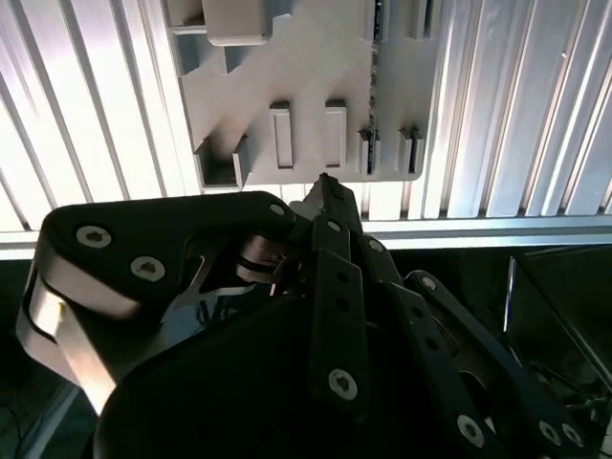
> Depth estimate for the fixture at (316, 67), please. Answer in meters. Return JSON.
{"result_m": 0.306}
> From this vantage point, how far off is the thin dark strip at (376, 38), in meters? Return JSON.
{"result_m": 0.274}
> Measure the fixture at (316, 67) to the thin dark strip at (376, 38), straight line. Answer in meters. Return JSON.
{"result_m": 0.053}
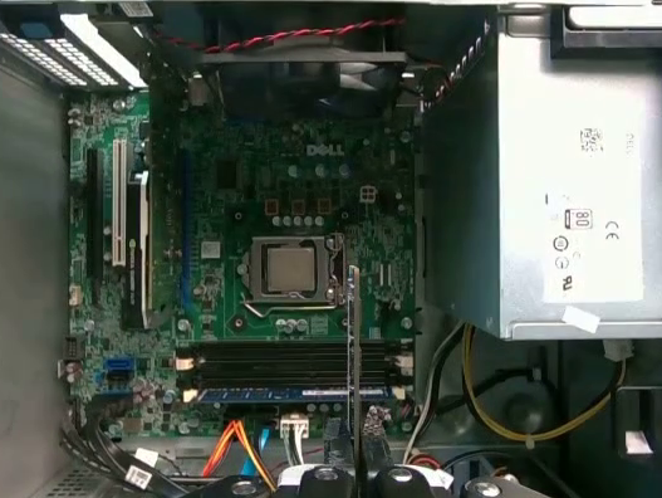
> Depth estimate for point (431, 367), please. Answer in meters. Return JSON.
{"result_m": 0.356}
> From this vantage point, how far off is point (327, 175), in meters? Return JSON.
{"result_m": 0.352}
> Measure point (379, 33) to point (327, 175), straight line. Answer in meters. Return JSON.
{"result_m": 0.149}
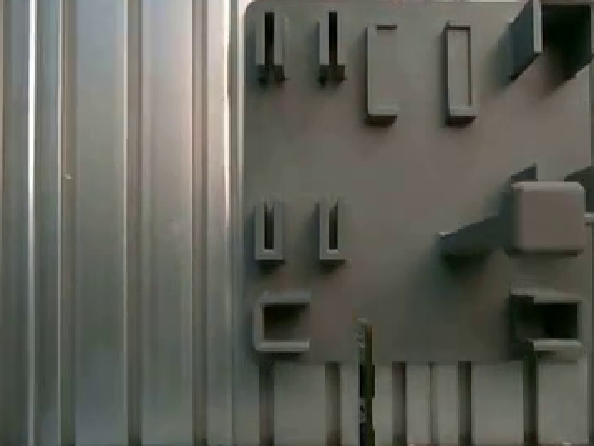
> Depth estimate for point (468, 344), please. Answer in meters. Return JSON.
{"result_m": 0.382}
> From this vantage point, how far off is point (344, 319), in meters? Return JSON.
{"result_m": 0.384}
> Measure point (423, 191) to the fixture plate at (425, 174), straight line. Answer in meters. Return JSON.
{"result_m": 0.010}
